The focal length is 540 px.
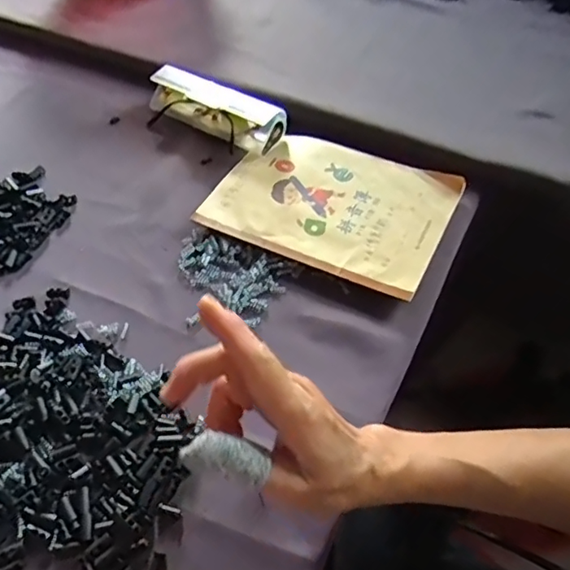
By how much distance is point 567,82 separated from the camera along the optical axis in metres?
0.669

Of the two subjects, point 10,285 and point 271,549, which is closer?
point 271,549

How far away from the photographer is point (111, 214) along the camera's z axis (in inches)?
20.60

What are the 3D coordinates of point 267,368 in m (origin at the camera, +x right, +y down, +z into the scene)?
(-0.009, 0.043, 0.273)

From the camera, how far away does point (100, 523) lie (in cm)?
34.9

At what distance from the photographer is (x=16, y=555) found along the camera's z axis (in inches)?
13.23

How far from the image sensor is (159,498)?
359 mm

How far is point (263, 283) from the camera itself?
1.528 feet

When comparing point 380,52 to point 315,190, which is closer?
point 315,190

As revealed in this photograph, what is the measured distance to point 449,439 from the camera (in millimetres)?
343

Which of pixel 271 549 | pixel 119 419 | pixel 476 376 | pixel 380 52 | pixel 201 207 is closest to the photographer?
pixel 271 549

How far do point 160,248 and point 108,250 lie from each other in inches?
1.93

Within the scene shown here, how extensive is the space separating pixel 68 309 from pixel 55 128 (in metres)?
0.252

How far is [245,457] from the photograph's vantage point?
26.9cm

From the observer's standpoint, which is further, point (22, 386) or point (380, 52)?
point (380, 52)

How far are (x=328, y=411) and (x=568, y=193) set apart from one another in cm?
34.7

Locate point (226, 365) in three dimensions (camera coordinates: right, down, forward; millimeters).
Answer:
(-31, 42, 280)

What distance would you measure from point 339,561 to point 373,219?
307mm

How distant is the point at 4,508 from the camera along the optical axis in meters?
0.354

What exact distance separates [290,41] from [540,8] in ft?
0.990

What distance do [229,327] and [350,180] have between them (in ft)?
0.941

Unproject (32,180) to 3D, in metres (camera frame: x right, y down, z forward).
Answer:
(-0.253, -0.104, 0.543)

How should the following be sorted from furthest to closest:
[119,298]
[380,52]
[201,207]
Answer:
[380,52] > [201,207] > [119,298]
